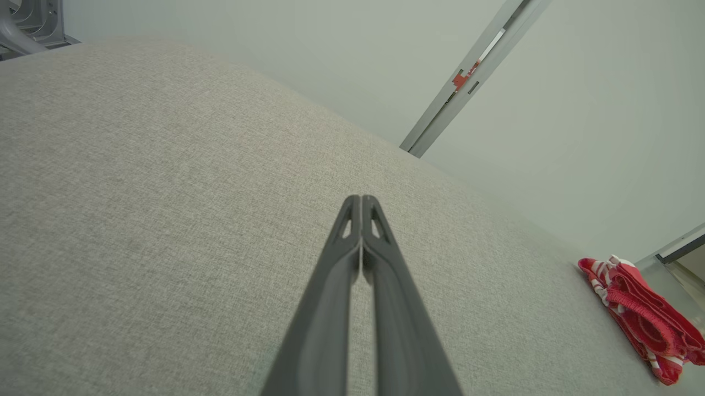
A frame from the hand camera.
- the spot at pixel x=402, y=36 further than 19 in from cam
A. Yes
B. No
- A.
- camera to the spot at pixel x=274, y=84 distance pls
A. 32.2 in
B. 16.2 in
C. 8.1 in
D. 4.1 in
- B.
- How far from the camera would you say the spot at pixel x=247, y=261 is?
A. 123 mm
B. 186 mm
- B.
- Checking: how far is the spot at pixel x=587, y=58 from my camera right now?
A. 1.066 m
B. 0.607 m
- B.
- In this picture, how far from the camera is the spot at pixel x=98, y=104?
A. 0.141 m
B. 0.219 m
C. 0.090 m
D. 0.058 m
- B.
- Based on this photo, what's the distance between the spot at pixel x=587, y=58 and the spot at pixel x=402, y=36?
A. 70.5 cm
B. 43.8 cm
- B.
